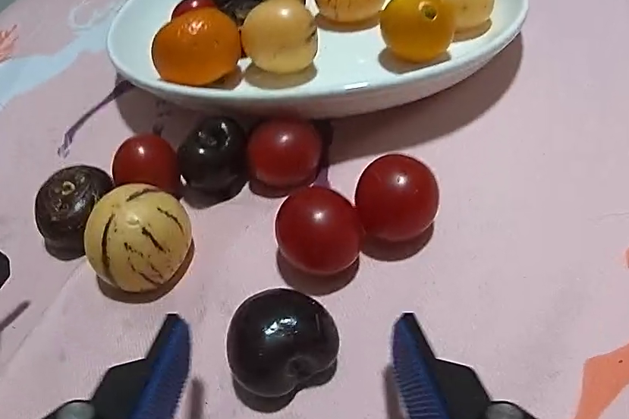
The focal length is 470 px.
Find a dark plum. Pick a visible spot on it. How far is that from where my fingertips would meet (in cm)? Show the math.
Where the fingertips would meet: at (297, 335), depth ≈ 12.9 cm
Dark plum: at (212, 154), depth ≈ 18.6 cm
Forward = object depth - fingertip depth = 18.6 - 12.9 = 5.7 cm
Right of the fingertips ≈ -3.4 cm
Down from the fingertips ≈ -5.7 cm
Total distance = sqrt(forward^2 + right^2 + down^2) = sqrt(5.7^2 + (-3.4)^2 + (-5.7)^2) = 8.7 cm
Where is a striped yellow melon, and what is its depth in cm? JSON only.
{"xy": [136, 237], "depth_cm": 15.5}
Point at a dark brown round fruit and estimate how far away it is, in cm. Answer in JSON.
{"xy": [68, 207], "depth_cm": 18.1}
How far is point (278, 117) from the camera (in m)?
0.191
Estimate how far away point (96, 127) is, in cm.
25.1
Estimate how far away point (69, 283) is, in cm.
17.8
